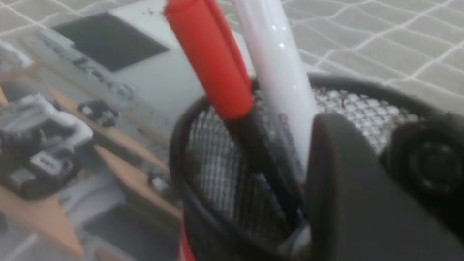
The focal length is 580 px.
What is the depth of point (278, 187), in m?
0.172
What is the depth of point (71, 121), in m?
0.305
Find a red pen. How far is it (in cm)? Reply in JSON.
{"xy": [193, 14], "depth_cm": 12.0}
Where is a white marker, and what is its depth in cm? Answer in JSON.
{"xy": [281, 76], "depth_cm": 17.0}
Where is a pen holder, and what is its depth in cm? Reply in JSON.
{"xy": [233, 232], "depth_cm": 13.3}
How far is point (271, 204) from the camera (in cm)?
17.6
